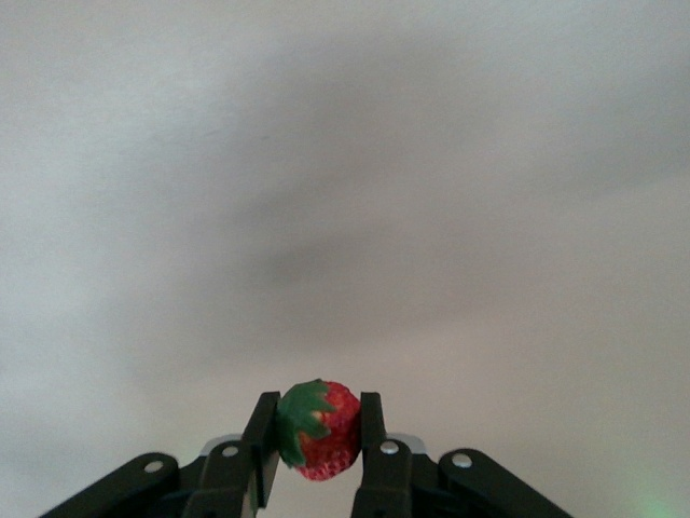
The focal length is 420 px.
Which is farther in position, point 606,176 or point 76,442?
point 76,442

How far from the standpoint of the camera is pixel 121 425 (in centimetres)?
53.8

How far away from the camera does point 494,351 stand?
0.373m

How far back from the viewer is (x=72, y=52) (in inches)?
12.02

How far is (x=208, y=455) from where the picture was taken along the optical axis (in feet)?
0.378

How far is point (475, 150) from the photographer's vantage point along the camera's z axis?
0.948ft

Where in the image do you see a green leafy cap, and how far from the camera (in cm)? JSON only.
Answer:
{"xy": [316, 430], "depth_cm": 13.0}

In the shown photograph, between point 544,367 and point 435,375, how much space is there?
9.8 cm

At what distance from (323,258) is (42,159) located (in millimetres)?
258

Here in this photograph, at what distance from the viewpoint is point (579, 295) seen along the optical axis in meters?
0.330

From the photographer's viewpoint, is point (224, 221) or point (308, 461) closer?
point (308, 461)

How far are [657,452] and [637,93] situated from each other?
342 millimetres

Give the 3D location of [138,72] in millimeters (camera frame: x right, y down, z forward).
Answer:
(-154, -138, 304)

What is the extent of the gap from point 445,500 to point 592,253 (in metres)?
0.269

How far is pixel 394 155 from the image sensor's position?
0.302 metres

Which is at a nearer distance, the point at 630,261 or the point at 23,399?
the point at 630,261

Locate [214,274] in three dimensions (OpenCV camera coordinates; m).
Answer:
(-0.125, 0.013, 0.389)

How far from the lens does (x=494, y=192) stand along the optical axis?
30.1 centimetres
